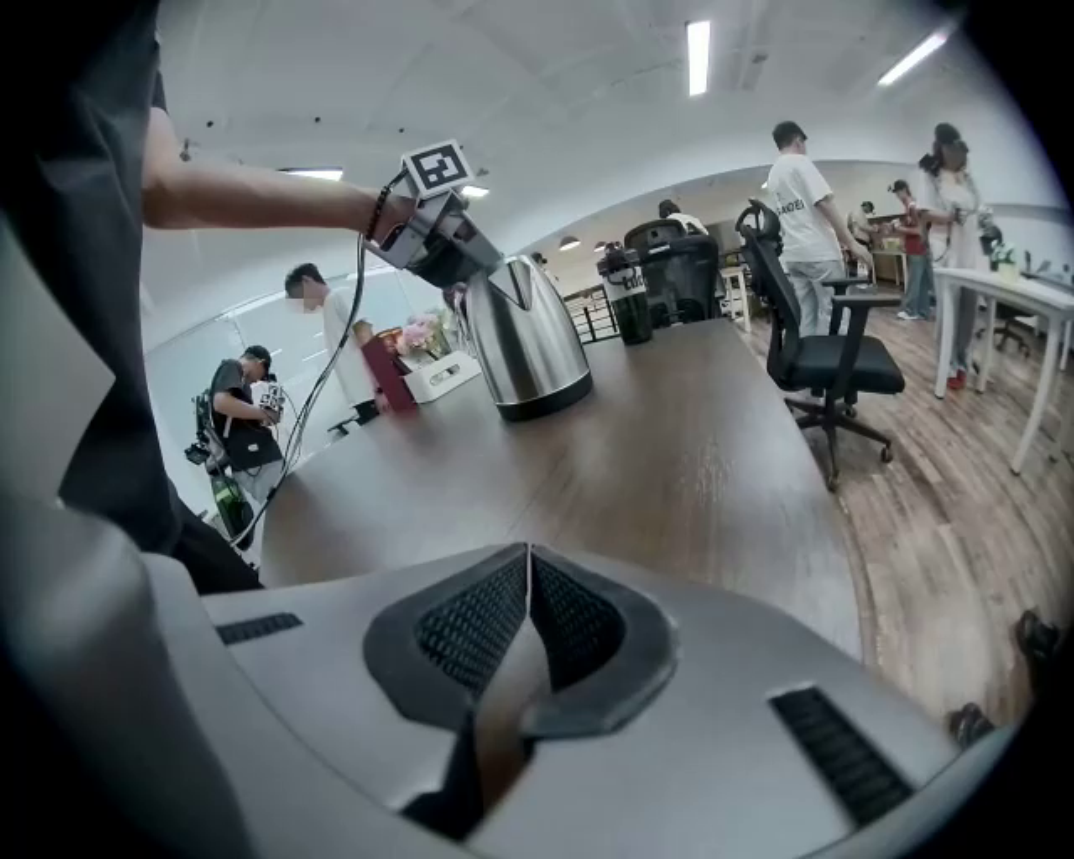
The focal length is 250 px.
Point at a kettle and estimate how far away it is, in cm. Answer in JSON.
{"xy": [531, 356], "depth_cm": 30.1}
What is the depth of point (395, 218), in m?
0.230
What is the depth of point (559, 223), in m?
3.727
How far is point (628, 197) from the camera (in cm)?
304.6
